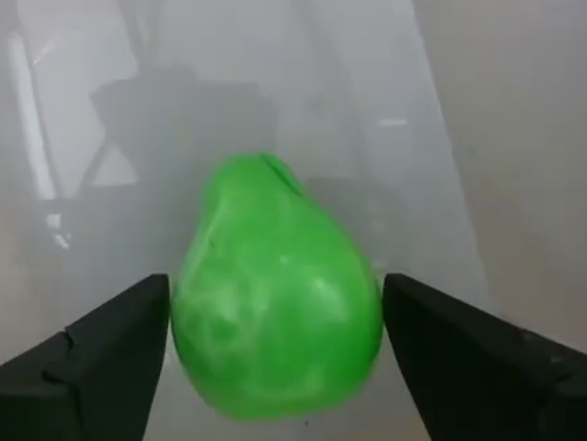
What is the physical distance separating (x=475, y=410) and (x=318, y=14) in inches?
3.87

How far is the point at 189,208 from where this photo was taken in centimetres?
12.1

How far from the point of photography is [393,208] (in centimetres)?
13.2

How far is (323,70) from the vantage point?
0.12 metres

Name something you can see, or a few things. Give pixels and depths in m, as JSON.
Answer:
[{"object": "round green toy fruit", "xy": [271, 304], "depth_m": 0.082}]

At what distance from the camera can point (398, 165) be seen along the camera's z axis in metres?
0.13

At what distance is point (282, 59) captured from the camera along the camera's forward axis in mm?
119

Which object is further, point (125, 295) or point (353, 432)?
point (353, 432)

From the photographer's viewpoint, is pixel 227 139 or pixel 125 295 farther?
pixel 227 139

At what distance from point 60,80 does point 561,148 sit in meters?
0.14

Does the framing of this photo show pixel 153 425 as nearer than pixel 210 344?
No

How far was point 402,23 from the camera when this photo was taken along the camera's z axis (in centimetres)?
12.3

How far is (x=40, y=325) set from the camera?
119 millimetres

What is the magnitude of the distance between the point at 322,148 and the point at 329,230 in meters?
0.04

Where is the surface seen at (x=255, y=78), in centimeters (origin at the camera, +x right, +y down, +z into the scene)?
(-1.1, -3.8, 11.8)

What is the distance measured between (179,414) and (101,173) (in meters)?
0.07

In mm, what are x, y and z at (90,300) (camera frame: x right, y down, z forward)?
(-58, 23, 120)

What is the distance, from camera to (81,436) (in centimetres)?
5.8
